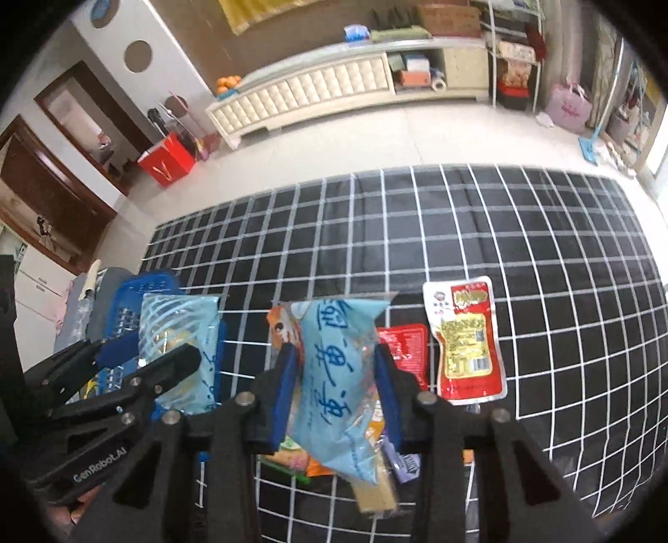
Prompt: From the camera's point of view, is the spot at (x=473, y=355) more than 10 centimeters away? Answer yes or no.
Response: yes

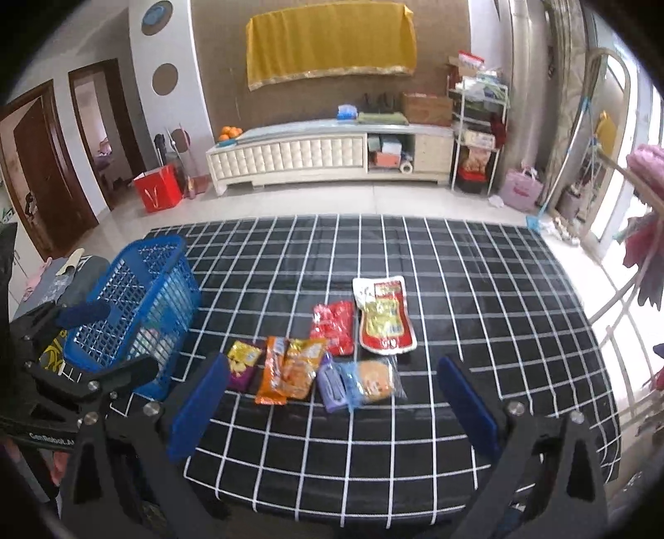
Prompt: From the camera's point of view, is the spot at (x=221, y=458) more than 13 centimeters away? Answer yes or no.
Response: yes

